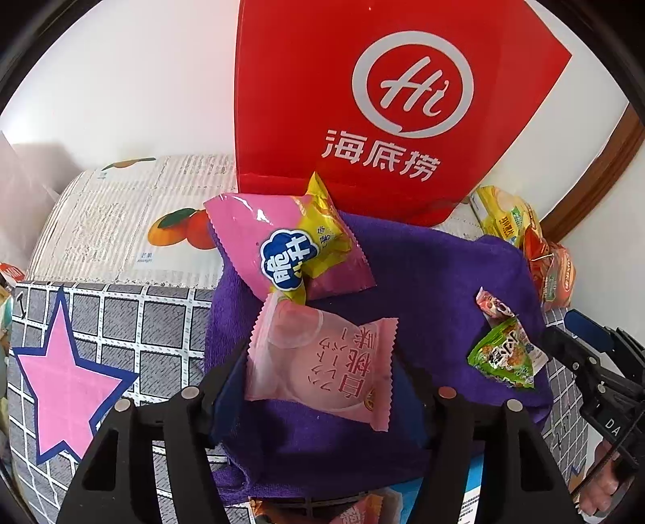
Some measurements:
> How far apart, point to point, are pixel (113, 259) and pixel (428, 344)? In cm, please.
31 cm
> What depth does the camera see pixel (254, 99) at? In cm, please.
12 cm
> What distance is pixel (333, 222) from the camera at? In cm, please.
15 cm
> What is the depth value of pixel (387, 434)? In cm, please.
16 cm
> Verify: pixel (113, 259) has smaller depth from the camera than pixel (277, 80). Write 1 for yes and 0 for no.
0
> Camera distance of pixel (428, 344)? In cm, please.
20 cm
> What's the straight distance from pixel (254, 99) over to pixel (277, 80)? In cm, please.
2 cm
